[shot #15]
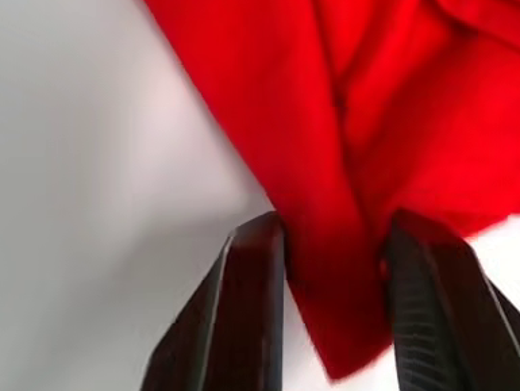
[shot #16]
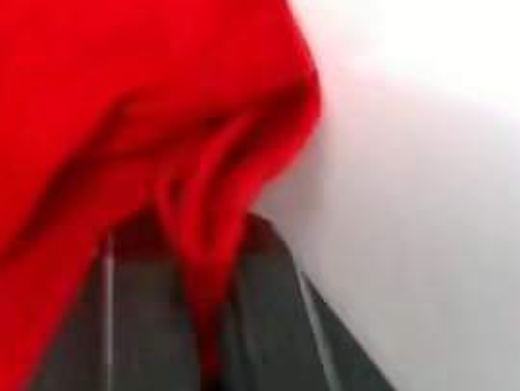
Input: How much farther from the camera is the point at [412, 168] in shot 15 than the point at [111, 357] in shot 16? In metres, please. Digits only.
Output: 0.03
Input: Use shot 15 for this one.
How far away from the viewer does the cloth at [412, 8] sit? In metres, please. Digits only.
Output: 0.09
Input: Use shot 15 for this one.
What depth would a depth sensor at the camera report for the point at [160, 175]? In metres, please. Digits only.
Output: 0.10
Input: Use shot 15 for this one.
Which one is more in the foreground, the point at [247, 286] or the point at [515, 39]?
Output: point at [247, 286]
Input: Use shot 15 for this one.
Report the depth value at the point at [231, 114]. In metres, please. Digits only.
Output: 0.09
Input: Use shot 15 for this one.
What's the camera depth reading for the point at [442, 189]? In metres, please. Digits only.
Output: 0.09
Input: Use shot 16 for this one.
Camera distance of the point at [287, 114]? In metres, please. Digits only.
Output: 0.09
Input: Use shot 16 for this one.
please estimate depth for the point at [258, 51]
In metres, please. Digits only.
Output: 0.09
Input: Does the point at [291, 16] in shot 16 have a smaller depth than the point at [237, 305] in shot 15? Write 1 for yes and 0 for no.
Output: 0
